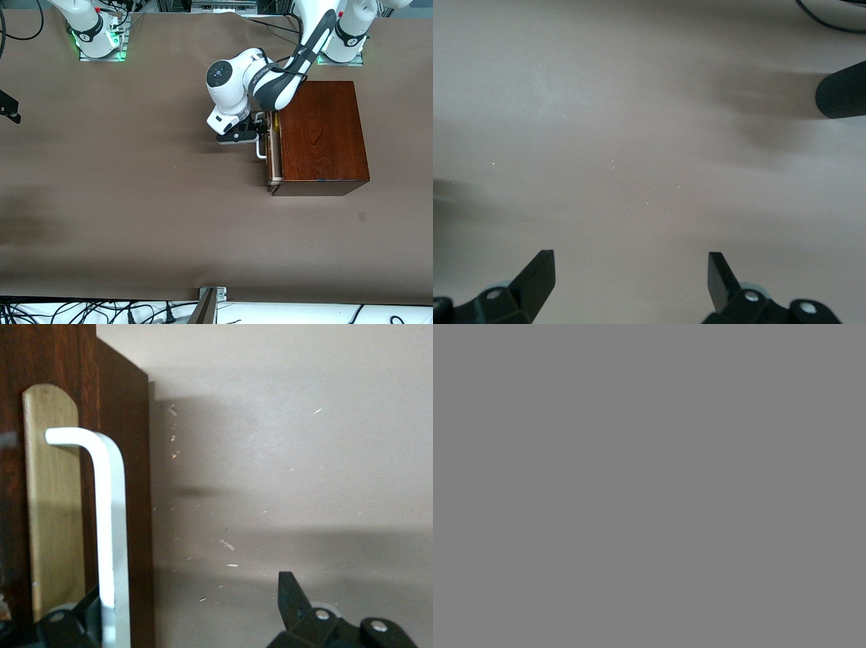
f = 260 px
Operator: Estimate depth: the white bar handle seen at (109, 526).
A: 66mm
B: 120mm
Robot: B
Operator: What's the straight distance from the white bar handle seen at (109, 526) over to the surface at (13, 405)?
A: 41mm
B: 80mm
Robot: B
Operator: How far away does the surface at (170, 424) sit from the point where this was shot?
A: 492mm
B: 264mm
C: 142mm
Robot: B
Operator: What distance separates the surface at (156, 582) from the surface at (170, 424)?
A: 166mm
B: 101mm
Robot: A
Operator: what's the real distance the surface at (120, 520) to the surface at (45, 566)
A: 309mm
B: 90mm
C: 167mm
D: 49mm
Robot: D
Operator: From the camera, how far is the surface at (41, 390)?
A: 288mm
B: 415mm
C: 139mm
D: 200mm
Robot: C
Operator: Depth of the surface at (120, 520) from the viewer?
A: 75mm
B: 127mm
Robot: B
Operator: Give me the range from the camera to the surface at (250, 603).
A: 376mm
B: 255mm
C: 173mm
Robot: B
